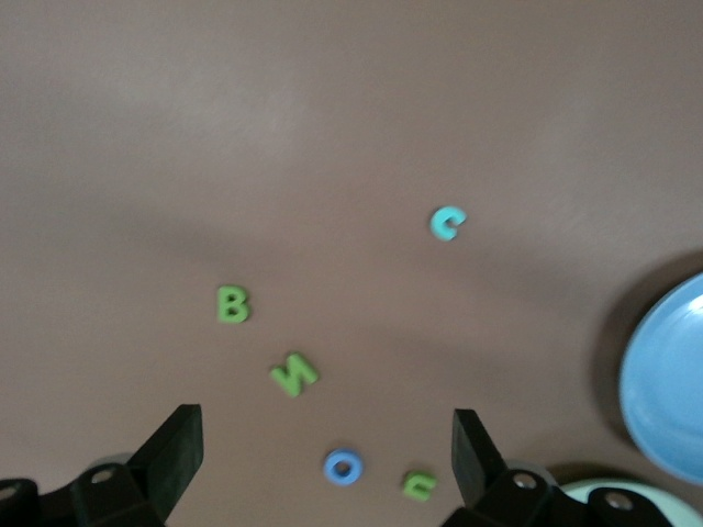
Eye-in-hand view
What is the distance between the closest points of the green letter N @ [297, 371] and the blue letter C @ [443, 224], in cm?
15.4 centimetres

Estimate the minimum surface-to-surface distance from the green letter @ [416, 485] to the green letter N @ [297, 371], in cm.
12.7 centimetres

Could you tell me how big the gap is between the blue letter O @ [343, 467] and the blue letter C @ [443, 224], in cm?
21.0 centimetres

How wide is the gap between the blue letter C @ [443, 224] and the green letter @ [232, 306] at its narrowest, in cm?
16.3 centimetres

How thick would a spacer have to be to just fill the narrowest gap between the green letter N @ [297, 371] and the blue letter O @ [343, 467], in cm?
6.5 centimetres

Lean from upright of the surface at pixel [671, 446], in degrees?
61 deg

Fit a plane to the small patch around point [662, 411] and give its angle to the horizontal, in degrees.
10 deg

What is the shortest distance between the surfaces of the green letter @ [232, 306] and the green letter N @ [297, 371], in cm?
5.0 centimetres

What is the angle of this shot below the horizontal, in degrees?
79 deg

